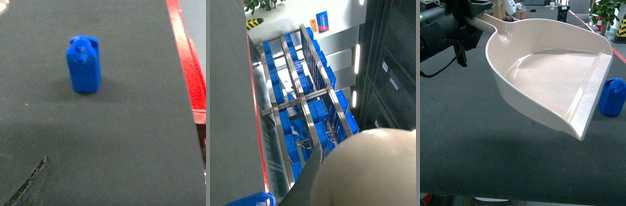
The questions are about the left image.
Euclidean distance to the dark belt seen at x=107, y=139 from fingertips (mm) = 246
